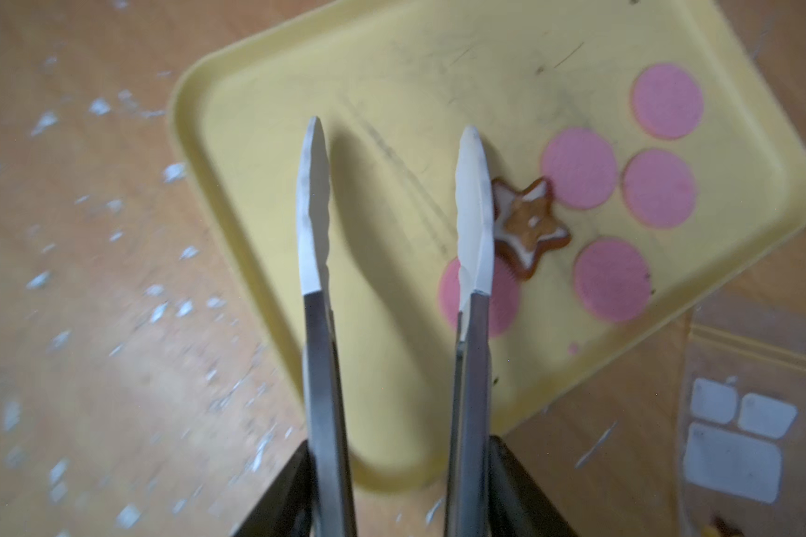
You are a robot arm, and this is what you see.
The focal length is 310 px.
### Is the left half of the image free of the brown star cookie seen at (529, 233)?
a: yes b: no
a: yes

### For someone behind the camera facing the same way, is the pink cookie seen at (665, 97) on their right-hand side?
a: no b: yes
b: yes

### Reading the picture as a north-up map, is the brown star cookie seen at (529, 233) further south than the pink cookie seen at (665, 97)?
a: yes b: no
a: yes

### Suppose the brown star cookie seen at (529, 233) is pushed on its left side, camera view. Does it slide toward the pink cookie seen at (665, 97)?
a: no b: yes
b: yes

